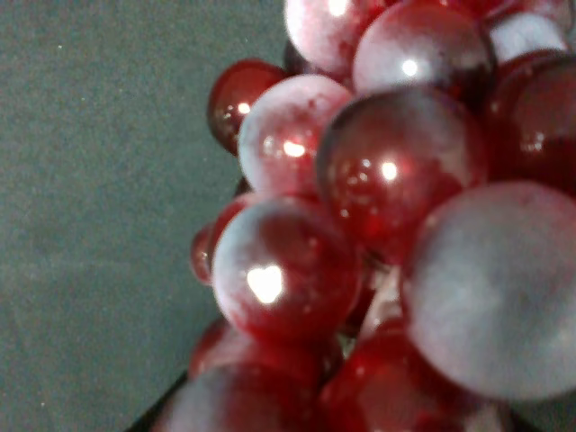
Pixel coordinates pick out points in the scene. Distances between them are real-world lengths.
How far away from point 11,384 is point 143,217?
0.070 meters

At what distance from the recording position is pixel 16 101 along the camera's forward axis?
161 mm

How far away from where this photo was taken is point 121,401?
0.588 feet

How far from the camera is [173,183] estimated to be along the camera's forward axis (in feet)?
0.547

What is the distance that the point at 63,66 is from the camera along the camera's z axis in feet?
0.523

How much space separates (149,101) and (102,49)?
1.9 cm

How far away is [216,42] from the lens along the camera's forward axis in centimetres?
16.0

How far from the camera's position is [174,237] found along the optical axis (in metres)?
0.170

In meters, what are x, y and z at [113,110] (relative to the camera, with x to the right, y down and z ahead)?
(-0.053, -0.032, 0.162)

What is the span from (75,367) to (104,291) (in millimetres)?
28

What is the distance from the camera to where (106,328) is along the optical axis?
0.573ft

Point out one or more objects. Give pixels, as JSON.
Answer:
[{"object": "grapes", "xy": [378, 225]}]

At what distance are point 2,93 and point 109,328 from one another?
0.077 metres

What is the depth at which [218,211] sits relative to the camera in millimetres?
169

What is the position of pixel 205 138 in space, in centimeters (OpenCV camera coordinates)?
(-2.6, -2.4, 16.4)
